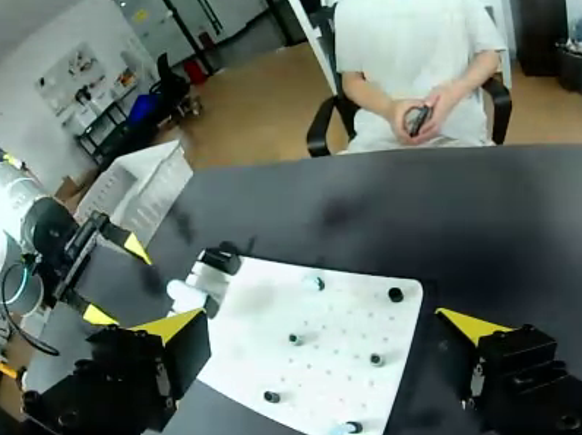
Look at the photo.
Of pixel (301, 168) and the board at (319, 351), the one nearer the lens is the board at (319, 351).
Of pixel (259, 2) and pixel (486, 263), the one nearer the lens is pixel (486, 263).
Of pixel (309, 75) and pixel (357, 228), the one nearer the lens is pixel (357, 228).
Of pixel (477, 24) and pixel (247, 70), the one nearer the lens is pixel (477, 24).
Measured in 3D, the distance from pixel (486, 263) to the board at (319, 351) is 17.2 centimeters.
